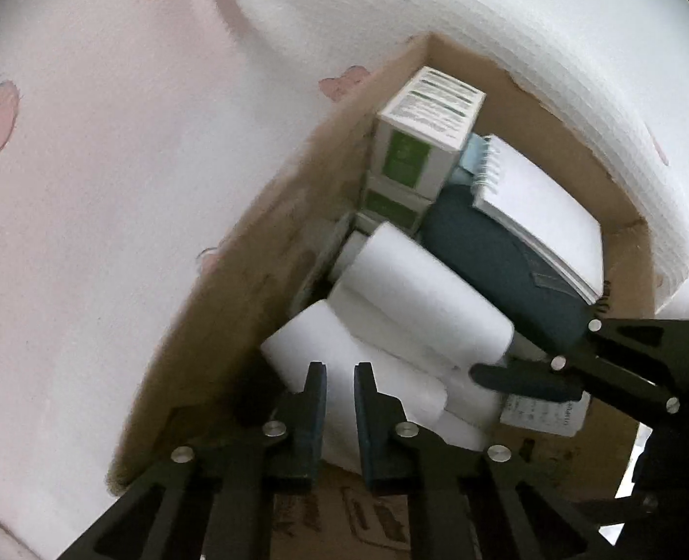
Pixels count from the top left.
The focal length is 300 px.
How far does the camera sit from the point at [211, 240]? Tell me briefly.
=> Somewhere near 24.9 cm.
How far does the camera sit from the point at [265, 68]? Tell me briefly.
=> Somewhere near 27.4 cm.
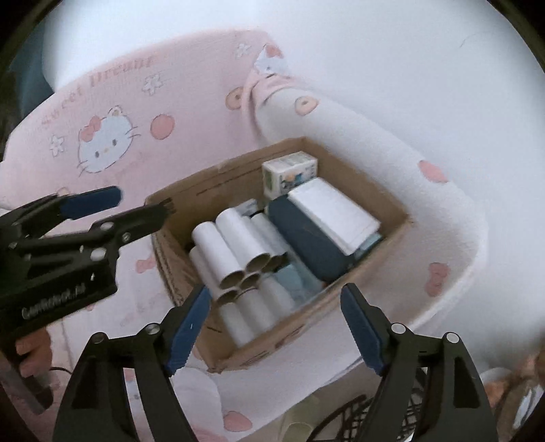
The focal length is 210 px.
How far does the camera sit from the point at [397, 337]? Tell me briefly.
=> Somewhere near 6.5 cm.
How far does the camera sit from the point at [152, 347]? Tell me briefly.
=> Somewhere near 5.8 cm.
